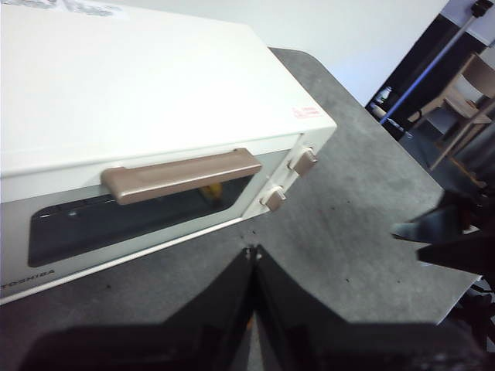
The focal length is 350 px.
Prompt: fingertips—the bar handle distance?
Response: Roughly 6.4 inches

